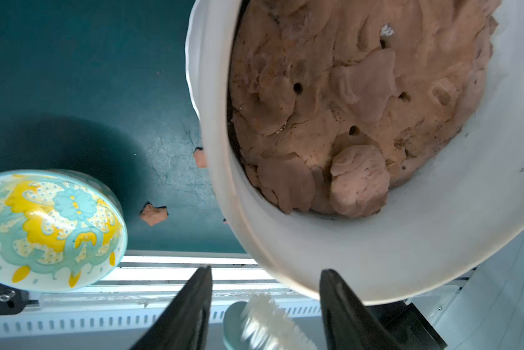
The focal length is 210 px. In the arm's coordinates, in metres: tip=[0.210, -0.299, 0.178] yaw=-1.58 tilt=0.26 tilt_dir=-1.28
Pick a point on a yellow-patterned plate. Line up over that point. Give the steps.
Yellow-patterned plate: pixel (48, 228)
Where the gripper would land: (262, 261)
Gap right in the picture ≈ -0.204 m
Gap up in the picture ≈ -0.067 m (as if seen from straight overhead; perspective puts the point's pixel above the landing spot)
Picture right, in the arm's axes = (cos(yaw), sin(yaw)) = (cos(-1.58), sin(-1.58)) = (-0.009, -1.000)
Picture up, in the arm's axes = (-sin(yaw), cos(yaw)) = (1.000, -0.009)
Move = gap right * picture right + gap up * picture up = -0.204 * (-0.009, -1.000) + (-0.067) * (1.000, -0.009) = (-0.065, 0.205) m
Target = tip + move = (0.210, -0.299) + (-0.065, 0.205) = (0.145, -0.094) m
Length of the move = sqrt((-0.065)^2 + 0.205^2) = 0.215 m
Lined up before the move (within 0.02 m)? 0.215 >= 0.02, so no
